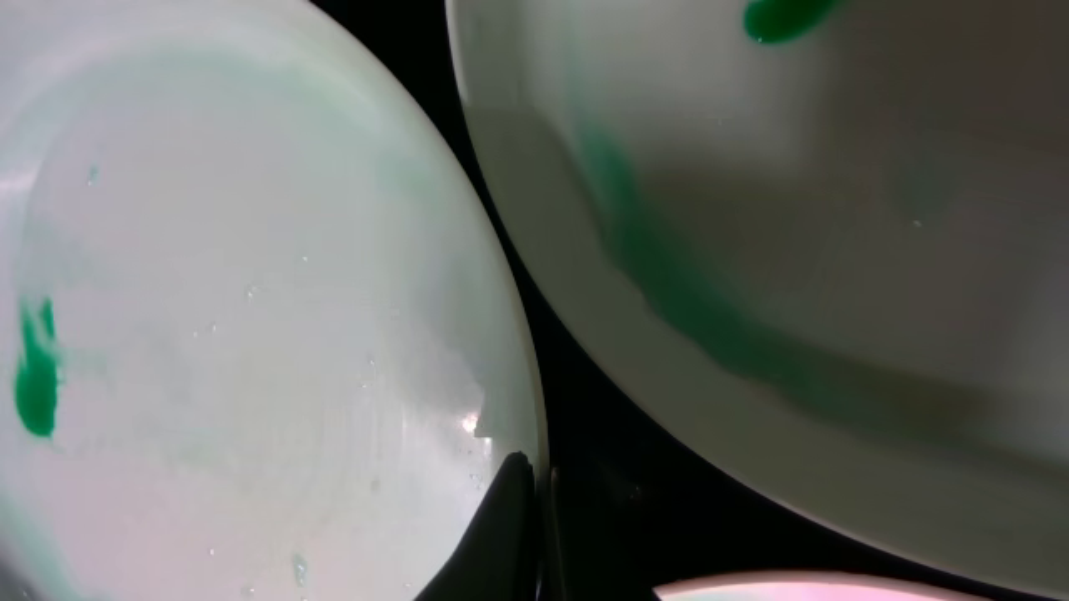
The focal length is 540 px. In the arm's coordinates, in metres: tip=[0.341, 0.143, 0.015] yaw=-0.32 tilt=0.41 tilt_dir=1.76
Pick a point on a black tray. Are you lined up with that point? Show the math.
Black tray: pixel (670, 518)
Spot straight below the gripper: (544, 465)
Error right in the image ≈ 0.025 m
Error up in the image ≈ -0.009 m
Image right, in the arm's axes = (cos(yaw), sin(yaw)) = (cos(-0.32), sin(-0.32)) = (0.949, -0.315)
Image up, in the arm's axes = (-sin(yaw), cos(yaw)) = (0.315, 0.949)
Move = error right × image right + error up × image up = 0.025 × (0.949, -0.315) + (-0.009) × (0.315, 0.949) = (0.021, -0.016) m
Goal = tip + move = (0.341, 0.143) + (0.021, -0.016) = (0.362, 0.127) m
Length of the move = √(0.021² + (-0.016)²) = 0.026 m
Lined up (within 0.02 m)? 0.026 ≥ 0.02, so no
